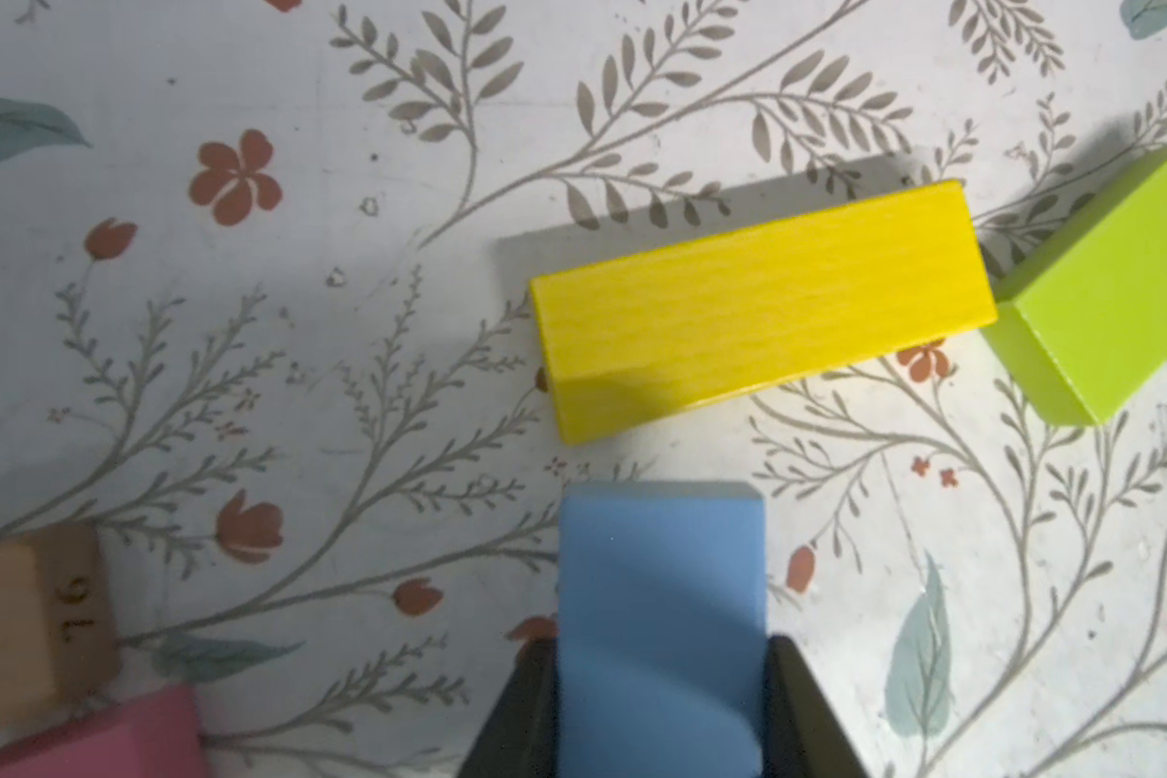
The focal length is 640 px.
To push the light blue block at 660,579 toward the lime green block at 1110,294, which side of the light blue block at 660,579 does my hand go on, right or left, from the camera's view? Left
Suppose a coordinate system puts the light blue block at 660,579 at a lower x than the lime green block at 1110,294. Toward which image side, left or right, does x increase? Right
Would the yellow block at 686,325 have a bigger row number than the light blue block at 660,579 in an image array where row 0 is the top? No
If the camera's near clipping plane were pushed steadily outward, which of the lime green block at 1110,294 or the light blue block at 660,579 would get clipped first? The light blue block
